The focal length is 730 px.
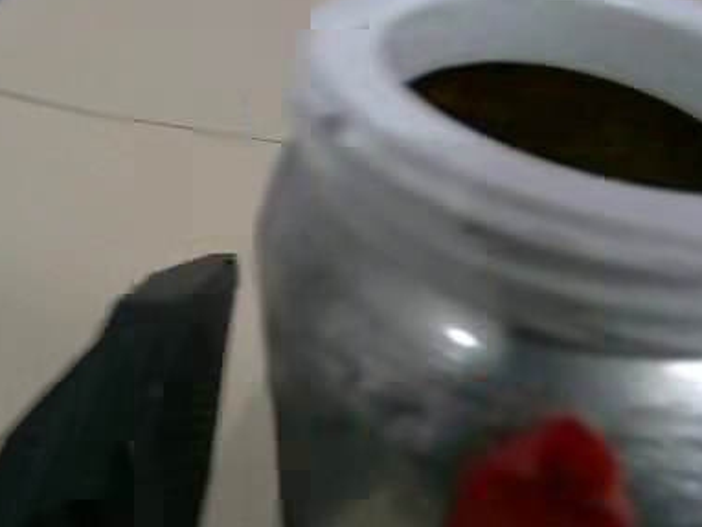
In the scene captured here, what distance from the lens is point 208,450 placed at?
0.265 feet

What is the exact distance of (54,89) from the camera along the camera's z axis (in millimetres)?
254

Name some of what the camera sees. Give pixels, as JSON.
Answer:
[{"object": "jar", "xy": [572, 347]}]

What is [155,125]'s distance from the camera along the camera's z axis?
23.9 cm

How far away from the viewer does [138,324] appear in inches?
2.85
